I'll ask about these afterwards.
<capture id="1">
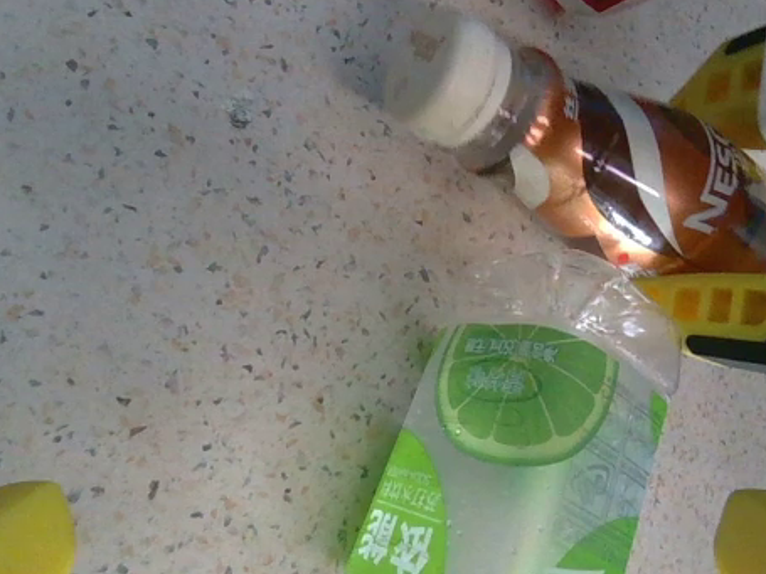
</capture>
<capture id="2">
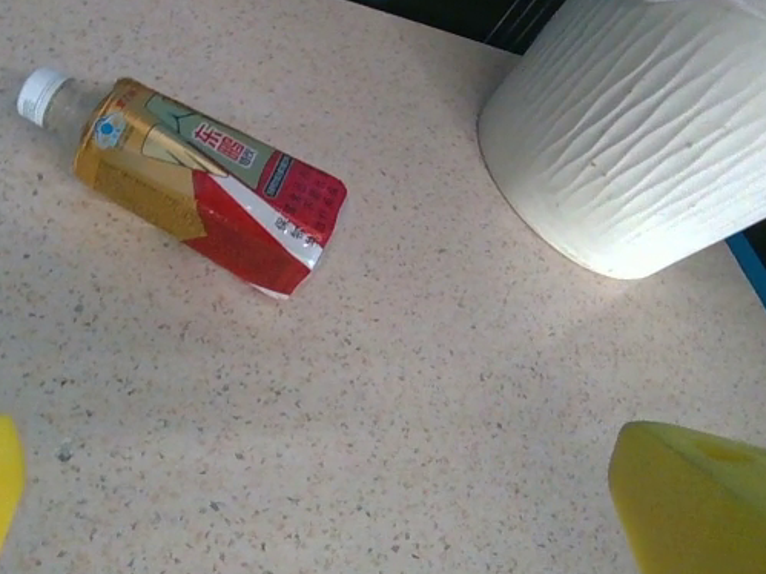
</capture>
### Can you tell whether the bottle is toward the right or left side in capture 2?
left

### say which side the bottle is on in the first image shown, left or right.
right

